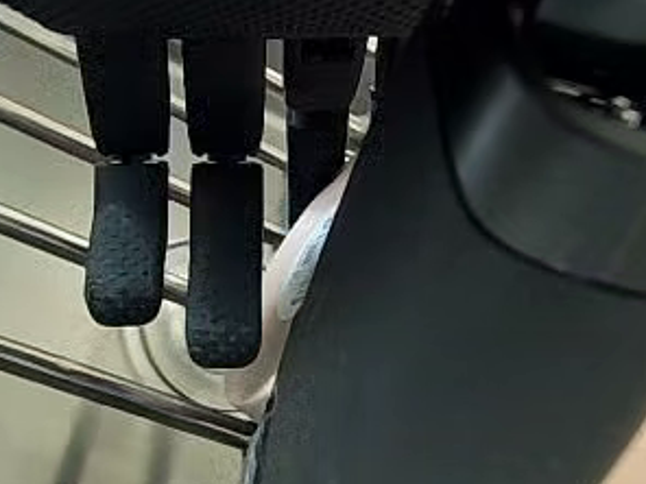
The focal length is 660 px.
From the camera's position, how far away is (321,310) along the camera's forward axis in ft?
0.254

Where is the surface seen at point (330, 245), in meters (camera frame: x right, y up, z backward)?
(0.001, 0.000, -0.075)

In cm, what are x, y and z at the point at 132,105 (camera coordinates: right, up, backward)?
(-4.1, 2.9, -13.5)

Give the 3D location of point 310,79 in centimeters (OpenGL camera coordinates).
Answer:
(-0.3, 3.7, -14.5)

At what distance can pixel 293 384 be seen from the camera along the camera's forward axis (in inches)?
3.34

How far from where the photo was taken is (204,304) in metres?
0.136

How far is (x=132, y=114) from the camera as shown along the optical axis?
138mm

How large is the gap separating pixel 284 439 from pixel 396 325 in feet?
0.098

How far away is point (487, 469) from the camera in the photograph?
0.243 ft

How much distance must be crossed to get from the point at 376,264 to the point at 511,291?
0.53 inches

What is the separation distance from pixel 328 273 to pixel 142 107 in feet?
0.263

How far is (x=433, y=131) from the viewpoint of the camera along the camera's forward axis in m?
0.058

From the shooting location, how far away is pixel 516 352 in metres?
0.064

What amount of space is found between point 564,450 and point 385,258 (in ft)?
0.088

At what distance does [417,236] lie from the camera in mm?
62

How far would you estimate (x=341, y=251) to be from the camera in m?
0.073
